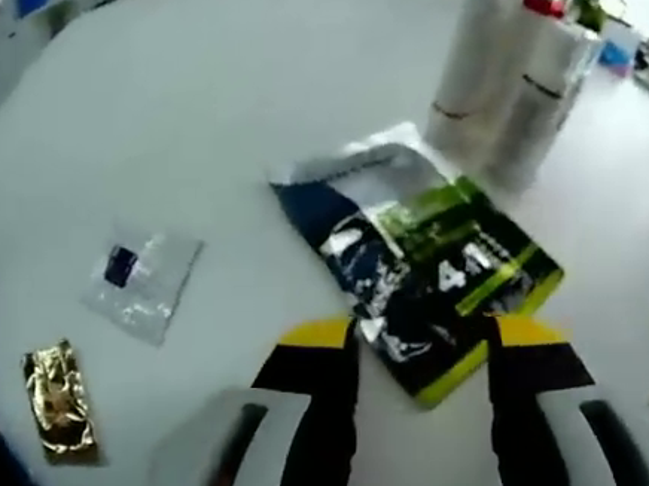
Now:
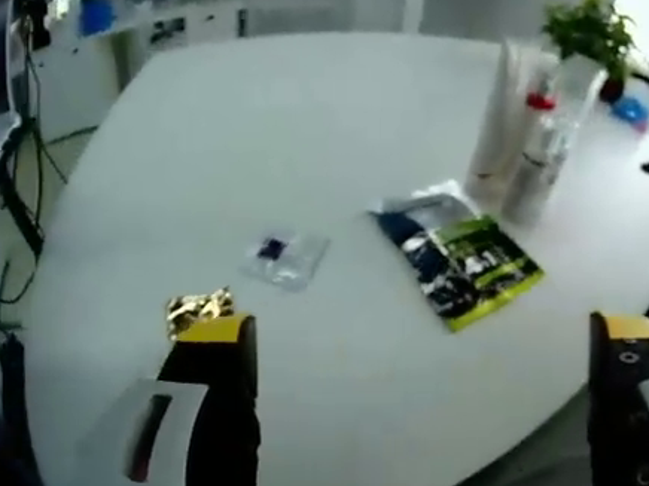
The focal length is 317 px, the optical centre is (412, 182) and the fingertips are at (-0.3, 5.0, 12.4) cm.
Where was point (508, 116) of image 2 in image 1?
[498, 22]
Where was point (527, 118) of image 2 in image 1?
[527, 26]
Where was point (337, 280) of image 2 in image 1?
[209, 319]
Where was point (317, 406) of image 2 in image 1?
out of view
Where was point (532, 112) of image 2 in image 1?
[533, 18]
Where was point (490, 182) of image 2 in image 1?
[464, 125]
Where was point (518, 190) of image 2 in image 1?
[515, 137]
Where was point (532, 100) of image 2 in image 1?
[531, 2]
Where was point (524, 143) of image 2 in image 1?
[525, 63]
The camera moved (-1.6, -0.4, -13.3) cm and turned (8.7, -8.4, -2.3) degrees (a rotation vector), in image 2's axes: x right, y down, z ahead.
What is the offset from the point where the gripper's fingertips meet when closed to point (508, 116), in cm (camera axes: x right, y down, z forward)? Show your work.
Match in image 1: (498, 22)
Lens distortion: too large to triangulate
Depth ≈ 30.8 cm
Right of the camera ≈ 9.7 cm
Down from the camera ≈ -6.8 cm
From the fingertips = (right, down, depth) - fingertips = (9.7, -6.8, 30.8) - (-0.3, 5.0, 12.4) = (10.0, -11.8, 18.4) cm
If I closed now, would that point be between the fingertips? no
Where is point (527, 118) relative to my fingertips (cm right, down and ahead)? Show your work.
Match in image 1: (527, 26)
Lens distortion: noticeable, but triangulation still works here
Without the rotation = (527, 26) rotated by (-8.7, 8.4, 2.3) degrees = (579, 80)
Shift in x = 579 - 527 = 52 px
Pixels from centre = 579 - 412 = 167 px
Depth = (focal length × move right - pixels from centre × move ahead) / shift = (317 × (-1.6) - 167 × (-13.3)) / 52 = (-507.2 - (-2221.1)) / 52 = 1713.9 / 52 = 33.0 cm
Right of the camera ≈ 12.7 cm
Down from the camera ≈ -7.2 cm
From the fingertips = (right, down, depth) - fingertips = (12.7, -7.2, 33.0) - (-0.3, 5.0, 12.4) = (13.0, -12.2, 20.6) cm
If I closed now, would that point be between the fingertips? no
